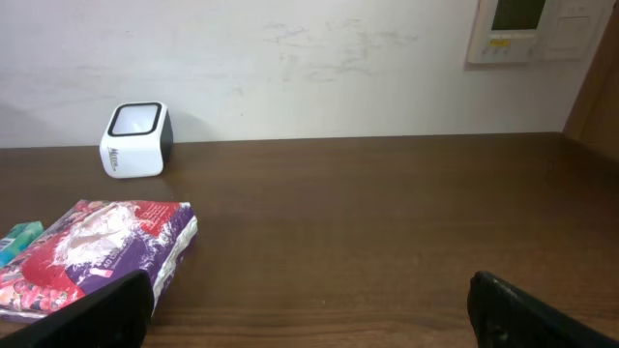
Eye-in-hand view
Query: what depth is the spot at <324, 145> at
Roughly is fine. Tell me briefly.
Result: About 60 cm.
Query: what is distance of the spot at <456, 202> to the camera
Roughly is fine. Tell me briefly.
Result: 43 cm from the camera.
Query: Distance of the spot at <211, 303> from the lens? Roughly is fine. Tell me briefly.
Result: Around 29 cm.
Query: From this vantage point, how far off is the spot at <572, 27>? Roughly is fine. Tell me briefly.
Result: Somewhere near 55 cm.
